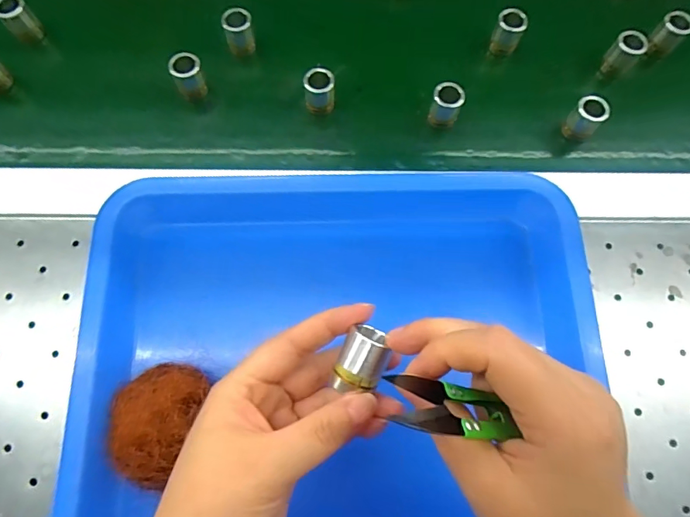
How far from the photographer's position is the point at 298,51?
1.262 ft

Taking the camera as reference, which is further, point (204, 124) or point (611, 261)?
point (204, 124)

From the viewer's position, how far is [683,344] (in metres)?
0.310

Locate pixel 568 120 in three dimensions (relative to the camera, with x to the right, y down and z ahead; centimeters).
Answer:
(17.9, -11.1, 35.3)

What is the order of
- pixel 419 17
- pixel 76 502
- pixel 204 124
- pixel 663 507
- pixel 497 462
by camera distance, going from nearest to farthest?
pixel 497 462 < pixel 76 502 < pixel 663 507 < pixel 204 124 < pixel 419 17

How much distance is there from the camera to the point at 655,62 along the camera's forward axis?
39.4 centimetres

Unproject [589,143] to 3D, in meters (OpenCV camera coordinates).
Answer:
(0.202, -0.095, 0.363)

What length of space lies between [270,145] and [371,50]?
5.17 inches

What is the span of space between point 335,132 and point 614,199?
1.581m

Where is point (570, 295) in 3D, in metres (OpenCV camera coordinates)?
(0.148, 0.024, 0.288)

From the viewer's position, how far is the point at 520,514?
0.159 meters

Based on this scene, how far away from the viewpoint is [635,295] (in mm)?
319

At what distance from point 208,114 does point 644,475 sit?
41.2cm

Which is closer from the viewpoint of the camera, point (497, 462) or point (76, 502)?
point (497, 462)

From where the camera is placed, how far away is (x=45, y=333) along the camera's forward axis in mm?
299

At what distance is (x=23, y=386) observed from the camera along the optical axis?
29.0 cm

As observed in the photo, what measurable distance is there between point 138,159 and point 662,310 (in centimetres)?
40.8

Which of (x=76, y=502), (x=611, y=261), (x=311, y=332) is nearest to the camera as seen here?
(x=311, y=332)

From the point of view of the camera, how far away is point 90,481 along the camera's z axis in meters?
0.252

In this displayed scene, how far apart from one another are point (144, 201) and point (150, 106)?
0.416ft

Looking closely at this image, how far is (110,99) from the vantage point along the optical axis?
37.5 cm

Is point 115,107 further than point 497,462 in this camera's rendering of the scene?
Yes

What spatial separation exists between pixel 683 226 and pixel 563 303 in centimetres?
13.0
